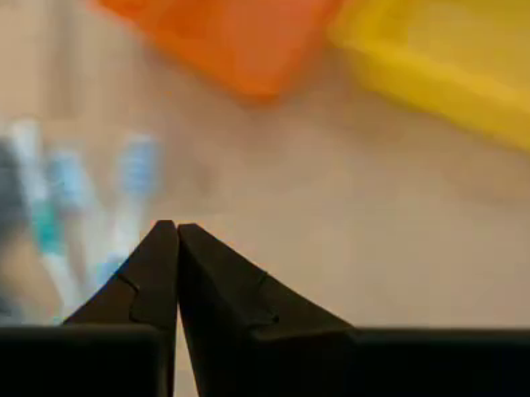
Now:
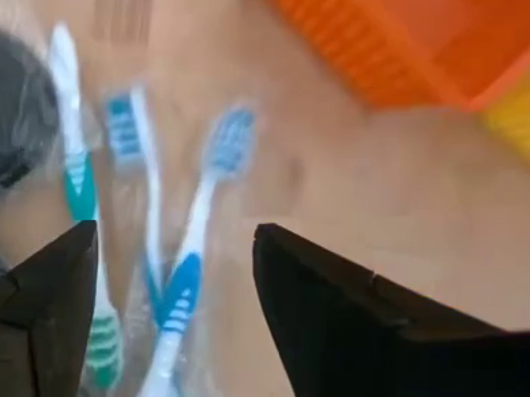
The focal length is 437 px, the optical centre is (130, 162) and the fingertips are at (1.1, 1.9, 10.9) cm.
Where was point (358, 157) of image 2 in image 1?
[253, 150]
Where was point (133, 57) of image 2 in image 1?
[74, 123]
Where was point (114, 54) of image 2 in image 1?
[60, 125]
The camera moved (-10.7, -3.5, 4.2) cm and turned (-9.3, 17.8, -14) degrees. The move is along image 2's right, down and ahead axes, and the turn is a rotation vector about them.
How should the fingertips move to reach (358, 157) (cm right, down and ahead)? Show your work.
In image 1: (253, 150)
Lens distortion: small
Without the rotation = (253, 150) rotated by (9.3, -17.8, 14) degrees = (124, 93)
Shift in x = 124 - 358 = -234 px
Pixels from centre = 124 - 130 = -6 px
Depth = (focal length * move right - pixels from centre * move ahead) / shift = (437 * (-10.7) - (-6) * 4.2) / (-234) = (-4675.9 - (-25.2)) / (-234) = -4650.7 / (-234) = 19.9 cm
Right of the camera = (x - centre x) * depth / focal length = (358 - 130) * 19.9 / 437 = 10.4 cm
Down from the camera = (y - centre y) * depth / focal length = (157 - 162) * 19.9 / 437 = -0.2 cm
Offset = (right, down, depth) - fingertips = (10.4, -0.2, 19.9) - (1.1, 1.9, 10.9) = (9.3, -2.1, 9.0) cm
Between the fingers? no
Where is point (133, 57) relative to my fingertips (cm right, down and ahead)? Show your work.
In image 1: (74, 123)
Lens distortion: small
Without the rotation = (74, 123) rotated by (9.3, -17.8, 14) degrees = (-55, 11)
Shift in x = -55 - 133 = -188 px
Pixels from centre = -55 - 130 = -185 px
Depth = (focal length * move right - pixels from centre * move ahead) / shift = (437 * (-10.7) - (-185) * 4.2) / (-188) = (-4675.9 - (-777)) / (-188) = -3898.9 / (-188) = 20.7 cm
Right of the camera = (x - centre x) * depth / focal length = (133 - 130) * 20.7 / 437 = 0.1 cm
Down from the camera = (y - centre y) * depth / focal length = (57 - 162) * 20.7 / 437 = -5.0 cm
Offset = (right, down, depth) - fingertips = (0.1, -5.0, 20.7) - (1.1, 1.9, 10.9) = (-1.0, -6.9, 9.8) cm
Between the fingers? no
